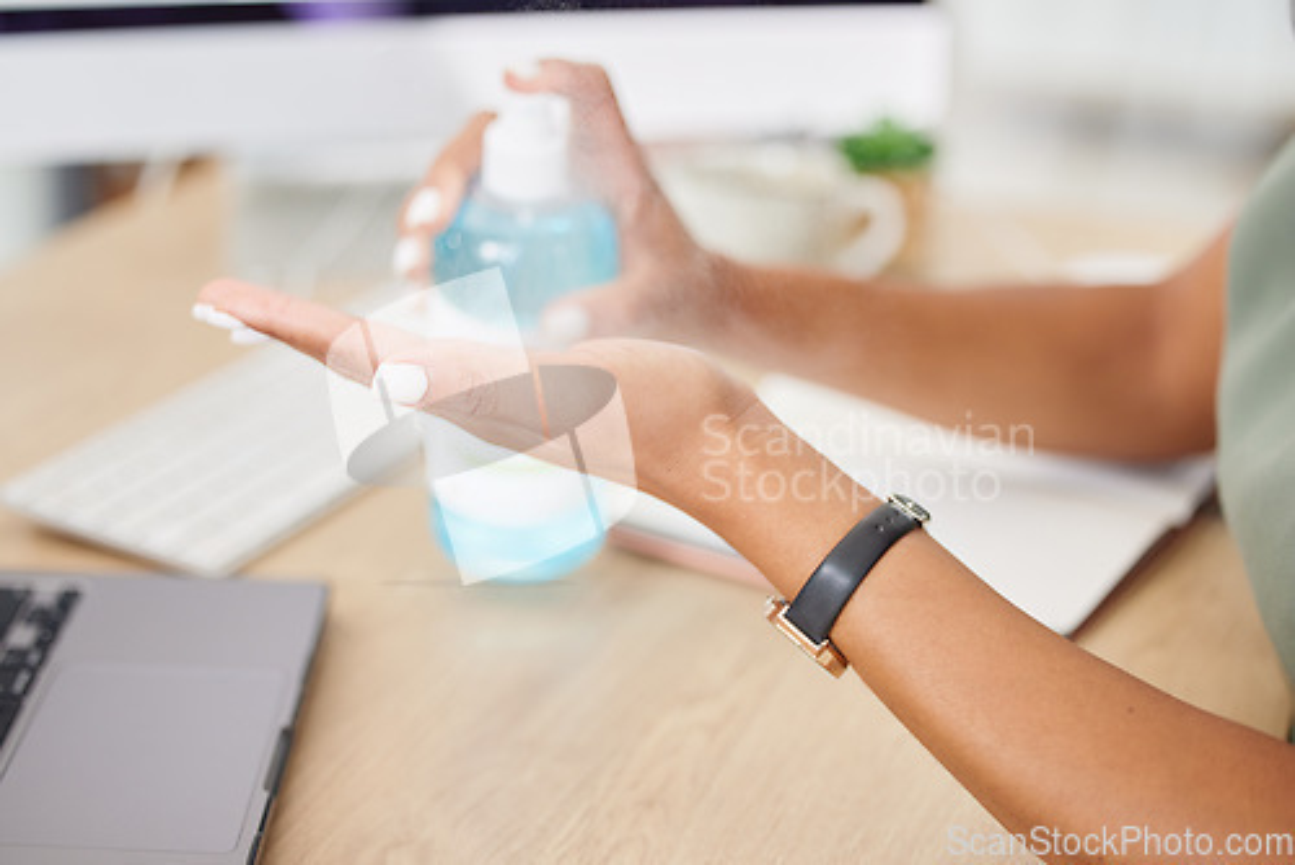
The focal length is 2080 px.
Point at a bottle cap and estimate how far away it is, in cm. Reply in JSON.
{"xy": [527, 148], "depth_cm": 70.6}
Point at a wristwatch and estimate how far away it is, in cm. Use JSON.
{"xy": [843, 581], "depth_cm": 62.2}
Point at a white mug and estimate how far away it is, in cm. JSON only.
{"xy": [786, 205], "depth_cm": 100.1}
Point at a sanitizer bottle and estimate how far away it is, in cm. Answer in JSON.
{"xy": [532, 270], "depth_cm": 72.3}
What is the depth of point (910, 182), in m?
1.056
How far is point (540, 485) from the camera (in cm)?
72.5
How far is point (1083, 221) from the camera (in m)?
1.139
